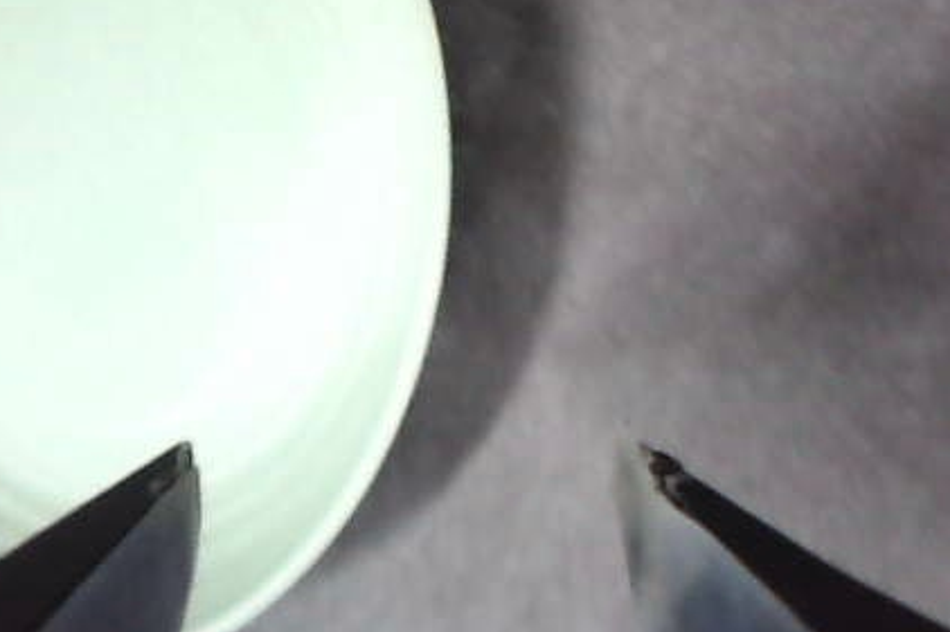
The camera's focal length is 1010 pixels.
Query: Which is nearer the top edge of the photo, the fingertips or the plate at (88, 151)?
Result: the plate at (88, 151)
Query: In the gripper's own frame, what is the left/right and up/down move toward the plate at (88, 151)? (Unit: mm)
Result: 77 millimeters to the left, 13 millimeters up
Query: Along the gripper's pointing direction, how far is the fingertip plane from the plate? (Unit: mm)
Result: 128 millimeters
